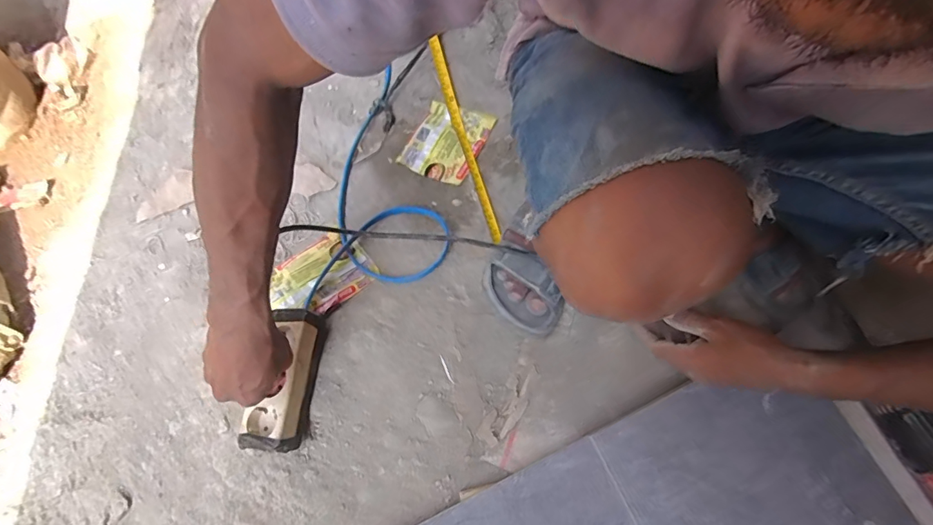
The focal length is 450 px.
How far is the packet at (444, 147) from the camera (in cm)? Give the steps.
Edge pixels: (464, 108), (425, 176)
True span ≈ 12.4 cm
Apparent span = √((464 − 425)² + (176 − 108)²) = 78 px
Depth = focal length × true span ÷ apparent span = 450 × 12.4 ÷ 78 = 71.5 cm
